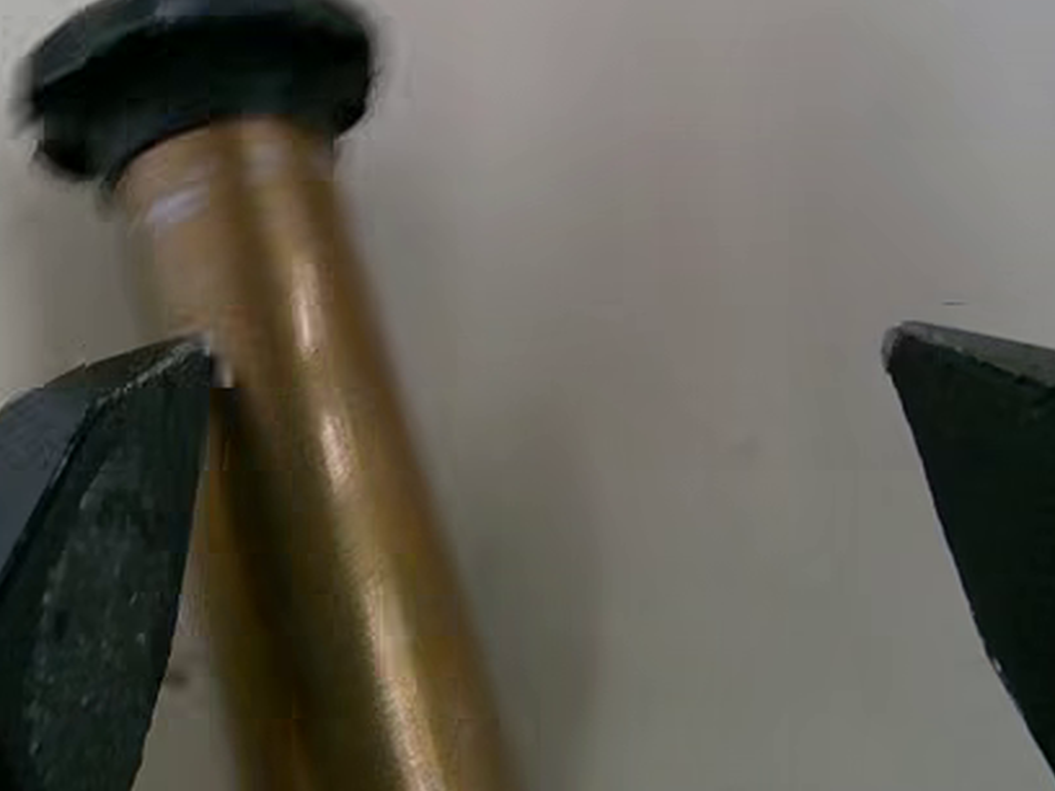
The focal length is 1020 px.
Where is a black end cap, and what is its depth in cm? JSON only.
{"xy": [202, 71], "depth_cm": 12.0}
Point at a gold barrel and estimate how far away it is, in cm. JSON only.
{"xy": [314, 500], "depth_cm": 10.2}
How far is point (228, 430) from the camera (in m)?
0.105
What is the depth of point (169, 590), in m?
0.085
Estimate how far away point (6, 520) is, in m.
0.063
